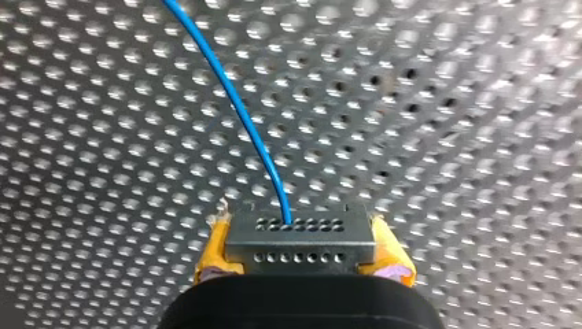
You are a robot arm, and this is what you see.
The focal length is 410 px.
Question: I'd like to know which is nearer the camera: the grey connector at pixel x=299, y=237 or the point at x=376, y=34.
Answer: the grey connector at pixel x=299, y=237

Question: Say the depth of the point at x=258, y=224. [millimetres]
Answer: 121 mm

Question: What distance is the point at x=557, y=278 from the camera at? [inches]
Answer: 10.5 in

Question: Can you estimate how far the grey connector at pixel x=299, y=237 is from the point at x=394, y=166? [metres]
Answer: 0.155 m

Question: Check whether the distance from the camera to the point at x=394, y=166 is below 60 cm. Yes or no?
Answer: yes

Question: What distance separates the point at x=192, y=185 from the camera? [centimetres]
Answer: 28.9 cm

